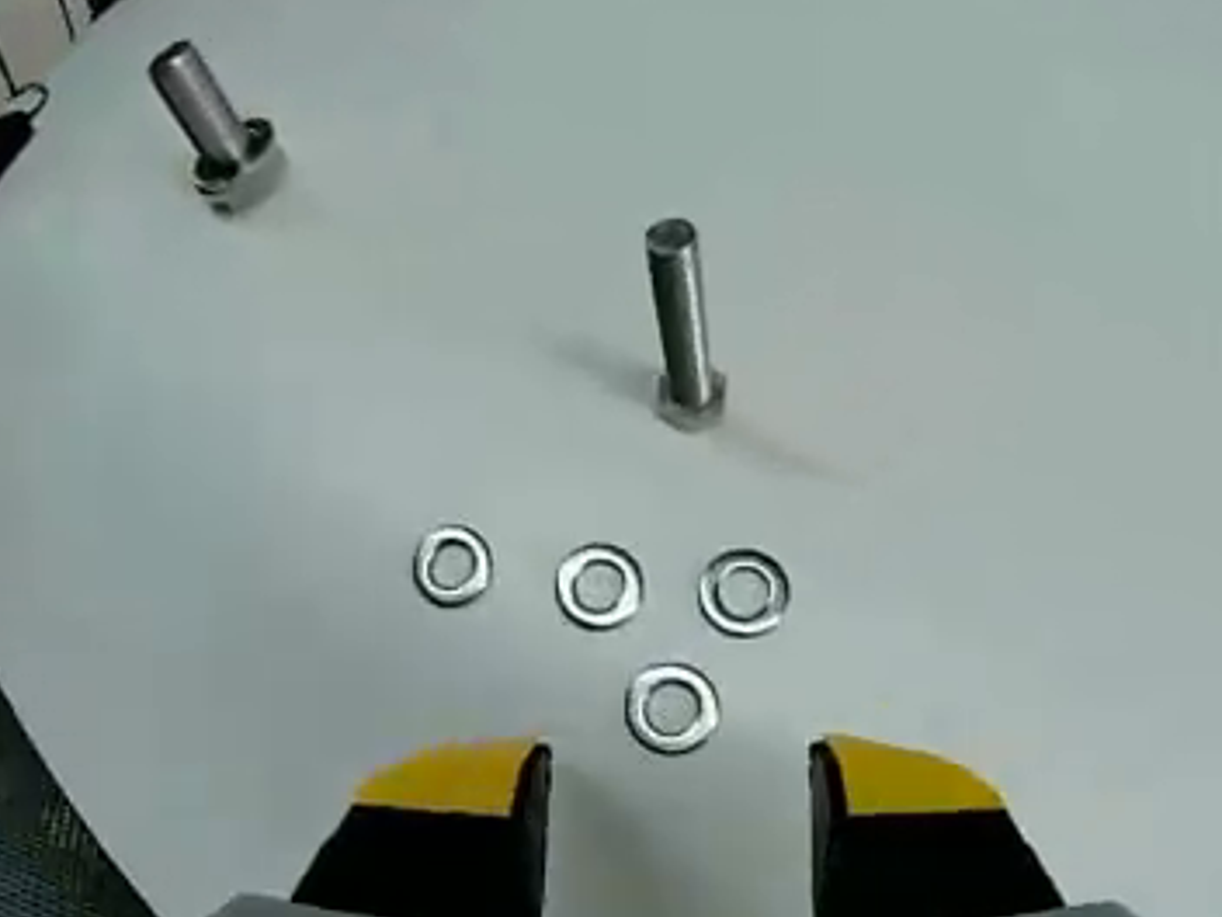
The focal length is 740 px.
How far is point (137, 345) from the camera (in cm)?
21.1
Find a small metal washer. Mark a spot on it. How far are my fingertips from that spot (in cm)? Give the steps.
Where the fingertips would meet: at (711, 726), depth ≈ 12.8 cm
Small metal washer: at (654, 675), depth ≈ 14.8 cm
Ahead = object depth - fingertip depth = 14.8 - 12.8 = 2.0 cm
Right of the fingertips ≈ -1.0 cm
Down from the fingertips ≈ -0.3 cm
Total distance = √(ahead² + right² + down²) = √(2.0² + (-1.0)² + (-0.3)²) = 2.3 cm
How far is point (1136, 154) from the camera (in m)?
0.203
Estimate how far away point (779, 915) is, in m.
0.122
